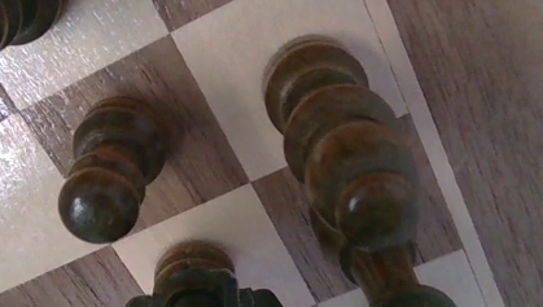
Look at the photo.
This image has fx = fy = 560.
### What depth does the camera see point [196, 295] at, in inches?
Point [196, 295] sits about 3.8 inches away.

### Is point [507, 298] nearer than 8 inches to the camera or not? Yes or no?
Yes

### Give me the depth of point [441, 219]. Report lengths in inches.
4.2 inches from the camera.

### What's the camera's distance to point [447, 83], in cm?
Close to 9.7 centimetres.

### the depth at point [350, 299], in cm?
Roughly 11.4 centimetres from the viewpoint.

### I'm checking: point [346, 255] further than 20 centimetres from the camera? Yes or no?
No

